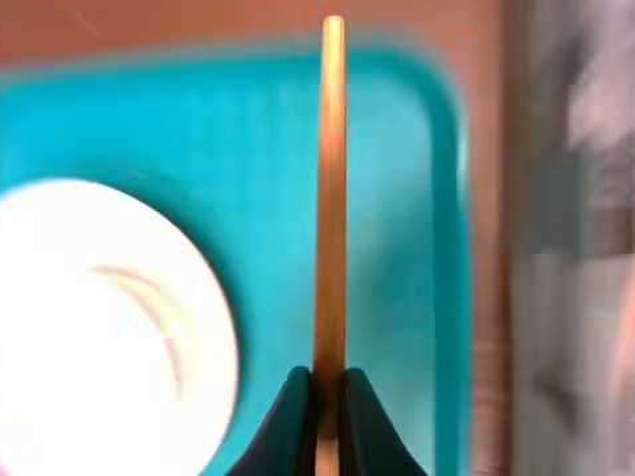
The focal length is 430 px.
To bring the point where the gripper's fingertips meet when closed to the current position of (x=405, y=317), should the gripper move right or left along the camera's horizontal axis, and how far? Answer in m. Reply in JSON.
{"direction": "right", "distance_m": 0.044}

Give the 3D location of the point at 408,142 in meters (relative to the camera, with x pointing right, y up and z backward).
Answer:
(0.046, 0.049, -0.218)

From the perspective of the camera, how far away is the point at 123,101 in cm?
25.5

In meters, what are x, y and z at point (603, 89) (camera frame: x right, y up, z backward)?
(0.131, 0.068, -0.192)

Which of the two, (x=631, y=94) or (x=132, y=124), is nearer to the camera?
(x=631, y=94)

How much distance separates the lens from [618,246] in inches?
7.57

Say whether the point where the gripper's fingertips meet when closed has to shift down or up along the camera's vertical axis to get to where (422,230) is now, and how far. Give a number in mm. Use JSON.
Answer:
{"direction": "up", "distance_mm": 38}

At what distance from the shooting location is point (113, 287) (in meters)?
0.236

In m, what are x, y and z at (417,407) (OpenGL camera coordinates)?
(0.053, -0.089, -0.224)

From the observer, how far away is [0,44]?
276 millimetres

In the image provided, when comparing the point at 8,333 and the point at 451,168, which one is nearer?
the point at 451,168

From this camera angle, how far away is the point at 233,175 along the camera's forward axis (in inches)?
9.51

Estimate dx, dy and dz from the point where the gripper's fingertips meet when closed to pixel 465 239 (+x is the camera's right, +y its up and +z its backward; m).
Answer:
(0.068, 0.034, -0.107)

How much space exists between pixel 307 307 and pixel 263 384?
5.2 centimetres

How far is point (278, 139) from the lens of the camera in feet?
0.768

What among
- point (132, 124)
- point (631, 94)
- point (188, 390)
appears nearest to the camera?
point (631, 94)

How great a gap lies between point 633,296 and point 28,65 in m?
0.363

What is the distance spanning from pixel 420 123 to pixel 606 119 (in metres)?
0.084

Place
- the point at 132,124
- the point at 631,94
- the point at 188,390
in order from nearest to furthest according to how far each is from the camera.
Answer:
the point at 631,94 → the point at 188,390 → the point at 132,124

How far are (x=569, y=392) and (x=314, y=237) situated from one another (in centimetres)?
14.9

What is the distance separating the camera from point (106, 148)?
261 mm

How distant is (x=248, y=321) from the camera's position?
0.244 metres

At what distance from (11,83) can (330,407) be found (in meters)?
0.283

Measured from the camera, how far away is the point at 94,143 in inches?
10.33

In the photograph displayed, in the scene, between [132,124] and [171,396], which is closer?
[171,396]

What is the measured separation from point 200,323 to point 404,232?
0.117 m

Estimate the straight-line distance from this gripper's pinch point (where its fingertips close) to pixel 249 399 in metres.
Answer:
0.167
